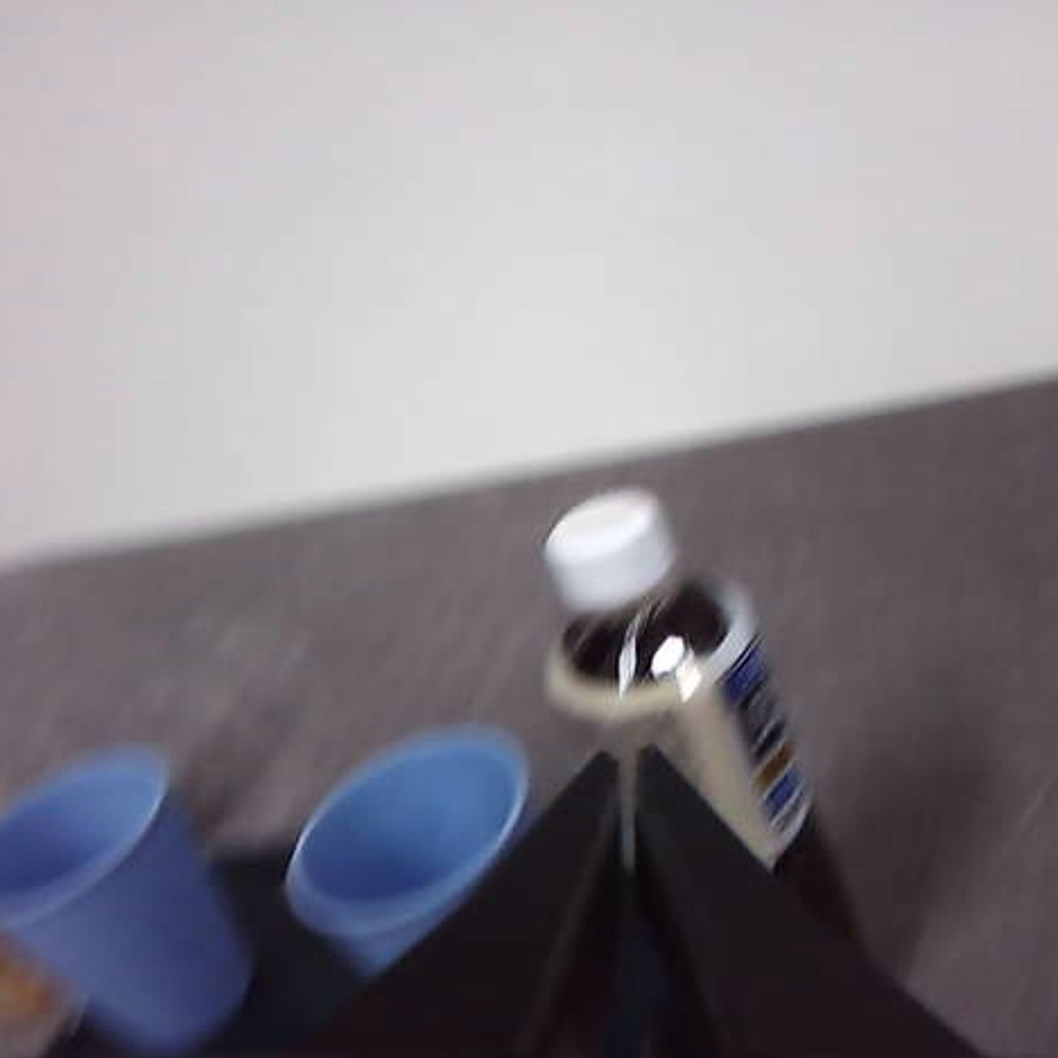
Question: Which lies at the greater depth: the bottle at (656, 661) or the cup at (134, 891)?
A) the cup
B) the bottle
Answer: A)

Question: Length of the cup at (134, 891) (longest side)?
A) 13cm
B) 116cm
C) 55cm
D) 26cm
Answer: A)

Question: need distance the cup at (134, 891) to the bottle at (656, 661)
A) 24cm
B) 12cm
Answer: A)

